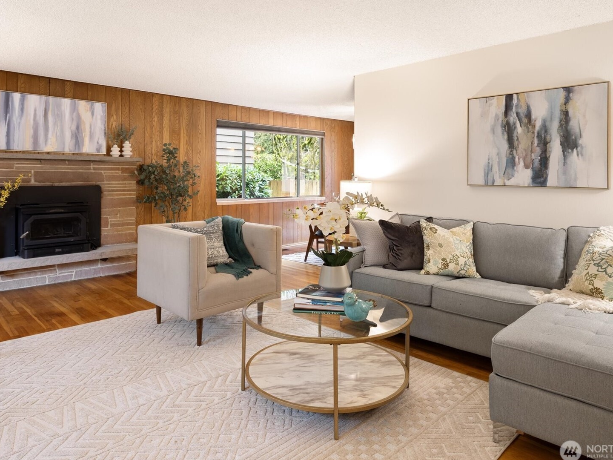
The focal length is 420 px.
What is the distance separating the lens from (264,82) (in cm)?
521

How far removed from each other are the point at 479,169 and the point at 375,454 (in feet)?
9.32

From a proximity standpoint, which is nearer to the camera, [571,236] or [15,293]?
[571,236]

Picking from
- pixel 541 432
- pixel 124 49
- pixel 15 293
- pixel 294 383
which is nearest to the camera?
pixel 541 432

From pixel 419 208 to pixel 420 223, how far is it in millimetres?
950

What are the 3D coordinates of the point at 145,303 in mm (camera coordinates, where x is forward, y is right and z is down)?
(4209, -1600, 735)

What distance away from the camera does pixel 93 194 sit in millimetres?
5252

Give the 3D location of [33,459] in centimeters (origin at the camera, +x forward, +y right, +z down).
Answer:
(183, -118, 99)

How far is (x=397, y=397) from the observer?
7.48ft

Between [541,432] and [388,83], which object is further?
[388,83]

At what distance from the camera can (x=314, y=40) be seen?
3.67m

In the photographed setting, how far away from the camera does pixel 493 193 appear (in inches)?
152

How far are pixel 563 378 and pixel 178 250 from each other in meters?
2.42

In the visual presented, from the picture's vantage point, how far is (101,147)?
5.35 m

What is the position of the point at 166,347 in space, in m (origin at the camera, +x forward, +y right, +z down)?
(3.08, -1.02, 0.86)

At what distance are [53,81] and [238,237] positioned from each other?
324cm

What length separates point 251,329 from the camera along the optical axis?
3.45 m

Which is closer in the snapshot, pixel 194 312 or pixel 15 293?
pixel 194 312

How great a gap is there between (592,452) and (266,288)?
238cm

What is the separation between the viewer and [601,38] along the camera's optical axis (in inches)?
127

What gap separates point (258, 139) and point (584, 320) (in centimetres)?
599

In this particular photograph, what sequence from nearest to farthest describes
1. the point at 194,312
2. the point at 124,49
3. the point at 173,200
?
the point at 194,312, the point at 124,49, the point at 173,200

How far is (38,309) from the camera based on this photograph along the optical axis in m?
3.98
